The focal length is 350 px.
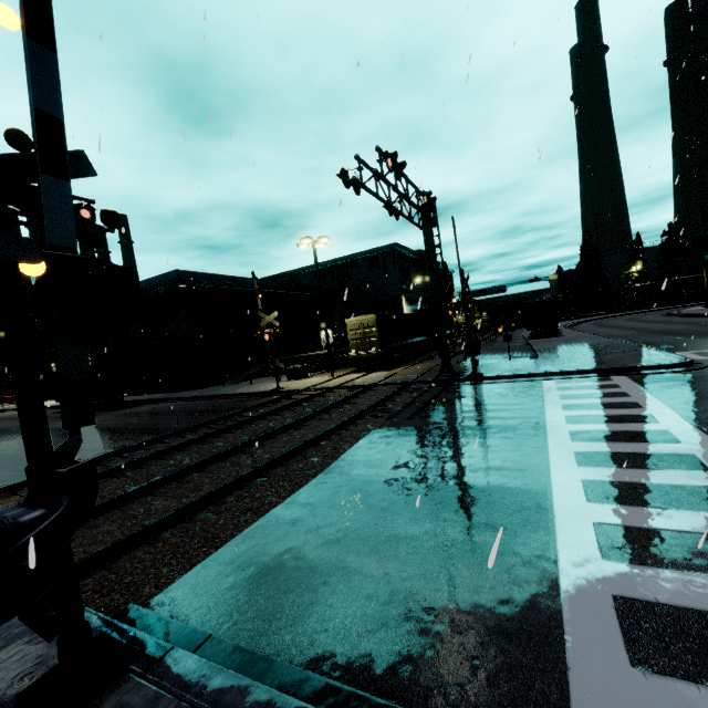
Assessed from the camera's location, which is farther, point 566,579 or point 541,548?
point 541,548

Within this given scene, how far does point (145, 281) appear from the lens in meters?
32.8

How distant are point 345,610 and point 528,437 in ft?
20.7

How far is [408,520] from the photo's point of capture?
556 centimetres

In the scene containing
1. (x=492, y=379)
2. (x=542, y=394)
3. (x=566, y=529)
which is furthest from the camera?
(x=492, y=379)

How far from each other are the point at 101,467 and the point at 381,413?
29.7 ft

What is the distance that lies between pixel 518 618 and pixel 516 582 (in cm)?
52

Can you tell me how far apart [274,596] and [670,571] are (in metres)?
4.44

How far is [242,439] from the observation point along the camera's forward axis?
1218cm

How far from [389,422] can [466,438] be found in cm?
320

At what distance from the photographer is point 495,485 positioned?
20.8ft

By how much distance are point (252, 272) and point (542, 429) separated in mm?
18369

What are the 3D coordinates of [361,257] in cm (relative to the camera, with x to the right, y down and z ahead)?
(114, -1529, 5591)

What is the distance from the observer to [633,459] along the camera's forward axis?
656 cm

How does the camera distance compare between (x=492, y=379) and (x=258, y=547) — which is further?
(x=492, y=379)

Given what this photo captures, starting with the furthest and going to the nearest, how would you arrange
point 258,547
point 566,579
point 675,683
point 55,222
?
1. point 258,547
2. point 566,579
3. point 55,222
4. point 675,683

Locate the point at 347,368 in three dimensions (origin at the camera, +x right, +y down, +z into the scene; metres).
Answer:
(-0.56, 1.36, 32.34)

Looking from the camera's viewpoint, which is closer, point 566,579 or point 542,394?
point 566,579

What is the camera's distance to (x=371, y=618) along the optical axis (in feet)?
12.3

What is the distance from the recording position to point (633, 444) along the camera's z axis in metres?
7.25

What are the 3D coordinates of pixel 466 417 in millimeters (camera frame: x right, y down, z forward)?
(3489, 1977, 11000)

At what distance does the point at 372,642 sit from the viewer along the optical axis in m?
3.46

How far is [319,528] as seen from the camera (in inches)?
225
